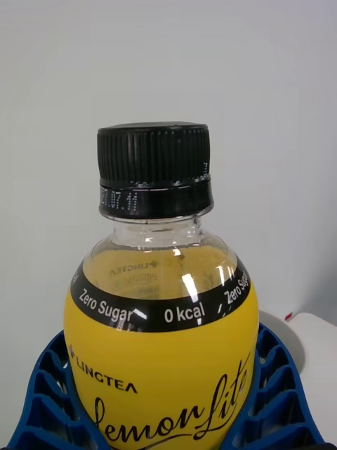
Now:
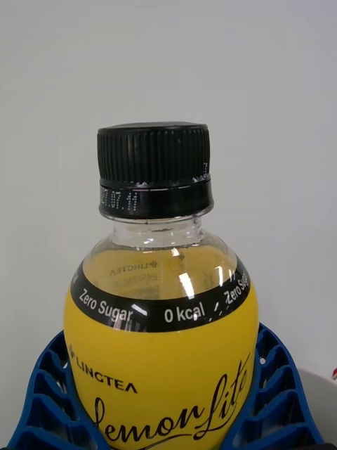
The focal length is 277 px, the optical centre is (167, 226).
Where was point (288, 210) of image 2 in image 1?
[250, 190]
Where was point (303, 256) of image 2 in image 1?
[262, 225]
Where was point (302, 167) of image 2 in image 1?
[262, 156]
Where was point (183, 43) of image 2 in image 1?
[171, 67]
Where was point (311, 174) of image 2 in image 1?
[269, 162]
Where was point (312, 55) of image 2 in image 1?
[272, 68]
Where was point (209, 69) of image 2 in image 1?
[190, 85]
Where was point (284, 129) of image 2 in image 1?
[248, 127]
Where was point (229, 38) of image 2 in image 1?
[206, 59]
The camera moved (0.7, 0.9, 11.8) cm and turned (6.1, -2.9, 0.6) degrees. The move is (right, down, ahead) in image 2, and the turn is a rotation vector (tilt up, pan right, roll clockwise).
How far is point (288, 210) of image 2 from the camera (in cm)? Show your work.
Match in image 1: (250, 190)
Lens distortion: small
Corrected for the turn = (250, 190) rotated by (-6.1, 2.9, -0.6) degrees = (265, 218)
Shift in x = 265 - 288 = -23 px
Pixels from centre = 265 - 167 = 98 px
Depth = (focal length * move right - pixels from centre * move ahead) / shift = (277 * 0.7 - 98 * 11.8) / (-23) = (193.9 - 1156.4) / (-23) = -962.5 / (-23) = 41.8 cm
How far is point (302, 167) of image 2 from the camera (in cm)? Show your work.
Match in image 1: (262, 156)
Lens distortion: small
Corrected for the turn = (262, 156) rotated by (-6.1, 2.9, -0.6) degrees = (275, 185)
Shift in x = 275 - 302 = -27 px
Pixels from centre = 275 - 167 = 108 px
Depth = (focal length * move right - pixels from centre * move ahead) / shift = (277 * 0.7 - 108 * 11.8) / (-27) = (193.9 - 1274.4) / (-27) = -1080.5 / (-27) = 40.0 cm
